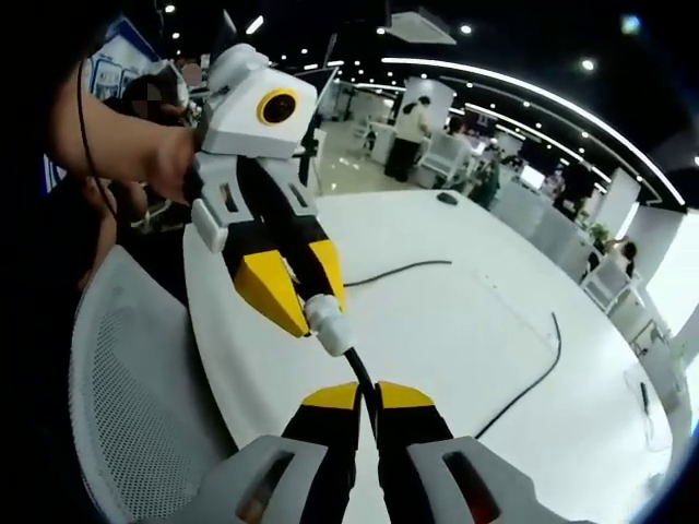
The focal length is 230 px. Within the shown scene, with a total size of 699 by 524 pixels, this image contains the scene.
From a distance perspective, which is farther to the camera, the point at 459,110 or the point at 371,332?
the point at 459,110

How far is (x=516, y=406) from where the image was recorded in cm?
27.0

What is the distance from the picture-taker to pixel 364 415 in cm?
24.3

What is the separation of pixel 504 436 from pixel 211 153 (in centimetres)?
46.1

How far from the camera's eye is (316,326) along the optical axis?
0.11 meters

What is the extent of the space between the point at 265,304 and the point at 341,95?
6356mm

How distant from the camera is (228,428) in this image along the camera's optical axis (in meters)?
0.19

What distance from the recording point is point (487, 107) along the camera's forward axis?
13.517 feet

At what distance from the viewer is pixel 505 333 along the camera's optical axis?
1.306 feet

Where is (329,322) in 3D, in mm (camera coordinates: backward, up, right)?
(-109, -25, -15)

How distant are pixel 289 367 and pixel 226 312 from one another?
0.437 feet

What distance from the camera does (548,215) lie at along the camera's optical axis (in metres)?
0.81

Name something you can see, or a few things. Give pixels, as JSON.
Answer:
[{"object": "mesh chair", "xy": [132, 361]}]

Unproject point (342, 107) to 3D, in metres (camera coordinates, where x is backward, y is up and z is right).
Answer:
(-4.774, 4.128, -0.446)

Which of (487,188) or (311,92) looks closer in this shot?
(311,92)

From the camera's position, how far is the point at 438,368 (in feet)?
1.03

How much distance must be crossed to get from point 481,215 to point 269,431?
1.06m

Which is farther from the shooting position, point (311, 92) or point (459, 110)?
point (459, 110)
